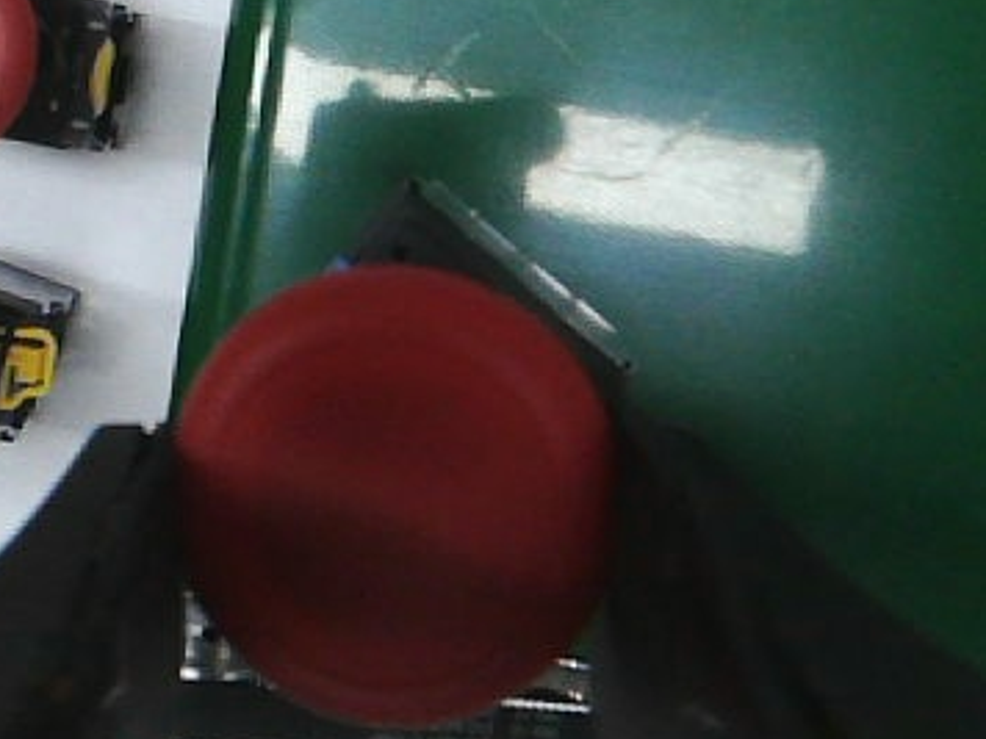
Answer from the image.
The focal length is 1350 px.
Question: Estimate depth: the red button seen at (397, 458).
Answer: 11.5 centimeters

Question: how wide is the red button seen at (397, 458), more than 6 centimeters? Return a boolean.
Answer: false

